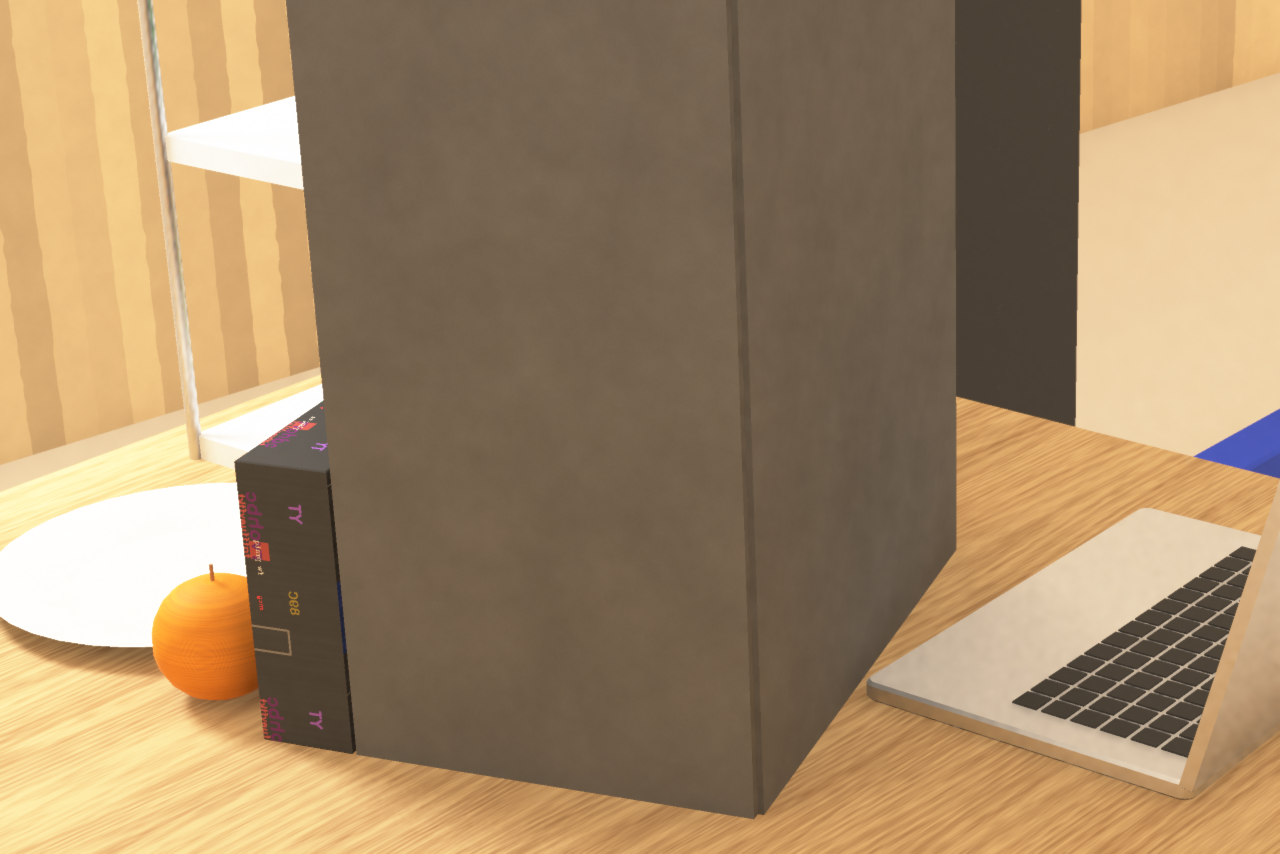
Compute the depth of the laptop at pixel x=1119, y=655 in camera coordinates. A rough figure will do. 5 ft
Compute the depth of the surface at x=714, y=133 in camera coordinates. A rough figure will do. 4 ft
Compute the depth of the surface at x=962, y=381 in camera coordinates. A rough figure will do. 11 ft
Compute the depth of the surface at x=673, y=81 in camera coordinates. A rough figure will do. 4 ft
